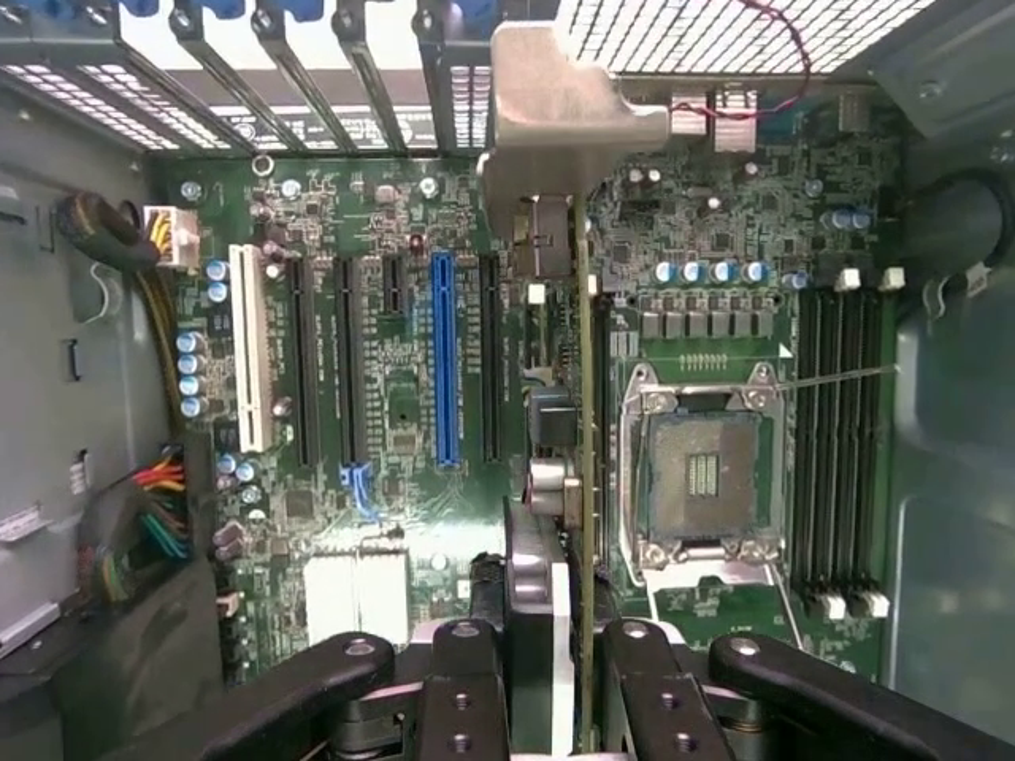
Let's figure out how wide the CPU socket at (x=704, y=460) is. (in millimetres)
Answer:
78 millimetres
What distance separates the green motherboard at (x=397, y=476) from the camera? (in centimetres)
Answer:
27.9 centimetres
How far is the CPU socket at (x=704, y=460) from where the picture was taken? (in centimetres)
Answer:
28.5 centimetres
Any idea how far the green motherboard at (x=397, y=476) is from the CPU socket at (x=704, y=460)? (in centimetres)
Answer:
14.0 centimetres
